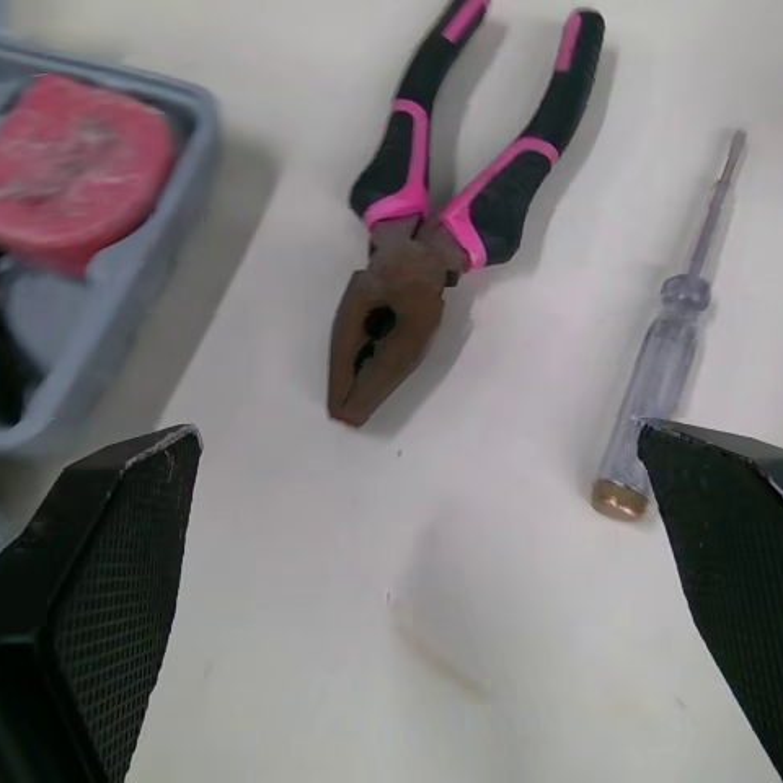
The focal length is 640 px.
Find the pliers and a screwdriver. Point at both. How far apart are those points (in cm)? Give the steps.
Pliers: pixel (390, 309), depth ≈ 16.9 cm
Screwdriver: pixel (656, 384), depth ≈ 16.4 cm
Gap across the image ≈ 7.1 cm
Depth gap = 16.9 - 16.4 = 0.5 cm
Distance = √(gap across the image² + depth gap²) = √(7.1² + 0.5²) = 7.1 cm
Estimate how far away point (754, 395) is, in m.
0.17
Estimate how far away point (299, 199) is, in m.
0.19
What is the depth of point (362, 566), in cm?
15.6
